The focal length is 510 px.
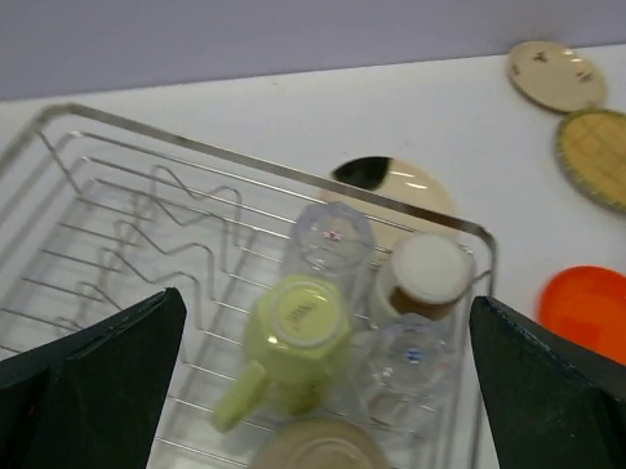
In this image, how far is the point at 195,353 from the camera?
0.450m

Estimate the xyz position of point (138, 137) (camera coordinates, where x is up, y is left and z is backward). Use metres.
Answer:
(0.109, 0.195, -0.580)

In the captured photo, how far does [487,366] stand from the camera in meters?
0.130

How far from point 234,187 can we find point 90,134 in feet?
0.560

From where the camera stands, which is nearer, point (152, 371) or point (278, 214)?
point (152, 371)

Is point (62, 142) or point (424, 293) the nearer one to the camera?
point (424, 293)

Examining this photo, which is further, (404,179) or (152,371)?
(404,179)

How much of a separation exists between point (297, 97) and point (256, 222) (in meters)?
0.199

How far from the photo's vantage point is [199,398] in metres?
0.430

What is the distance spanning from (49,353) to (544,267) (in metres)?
0.537

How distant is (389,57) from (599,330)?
0.440 m

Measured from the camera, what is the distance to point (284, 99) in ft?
2.098

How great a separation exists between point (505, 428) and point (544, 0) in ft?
2.427

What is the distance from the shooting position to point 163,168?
0.555 meters

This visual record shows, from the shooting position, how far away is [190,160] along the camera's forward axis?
1.875 feet

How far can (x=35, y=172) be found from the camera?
0.537m

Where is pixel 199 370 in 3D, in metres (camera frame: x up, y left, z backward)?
(-0.118, 0.098, -0.443)

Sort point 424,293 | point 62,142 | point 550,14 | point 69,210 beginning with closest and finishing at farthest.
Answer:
point 424,293 → point 69,210 → point 62,142 → point 550,14

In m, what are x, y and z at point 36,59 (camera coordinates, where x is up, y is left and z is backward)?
(0.187, 0.296, -0.561)

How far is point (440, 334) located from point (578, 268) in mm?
254

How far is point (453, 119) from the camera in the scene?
655 millimetres

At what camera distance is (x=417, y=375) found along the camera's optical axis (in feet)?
1.129

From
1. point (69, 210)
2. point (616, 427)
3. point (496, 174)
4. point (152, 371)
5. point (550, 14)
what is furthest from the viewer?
point (550, 14)
